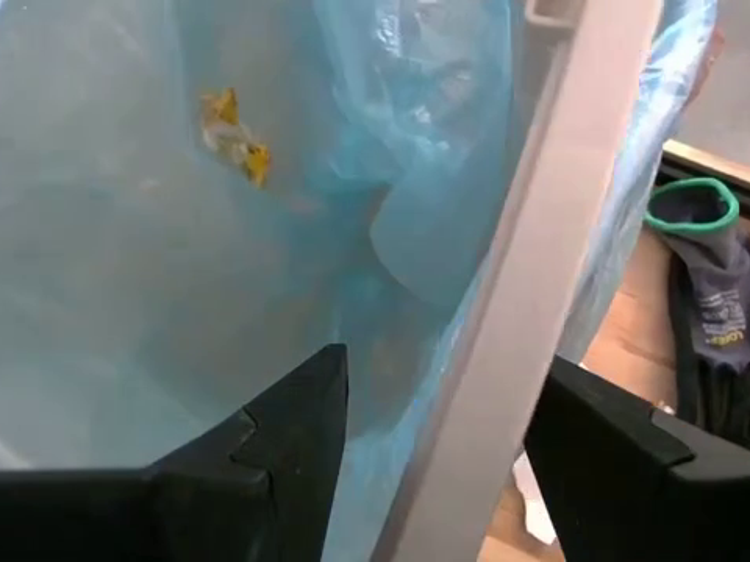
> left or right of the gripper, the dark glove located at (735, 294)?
right
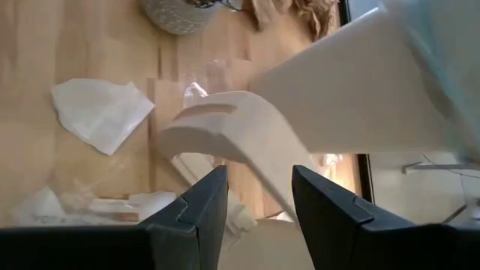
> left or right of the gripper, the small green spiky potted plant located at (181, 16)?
left
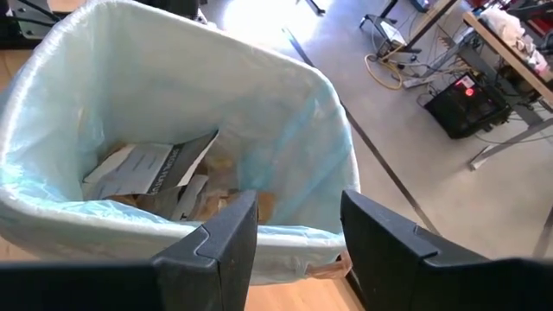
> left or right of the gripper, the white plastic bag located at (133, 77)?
left
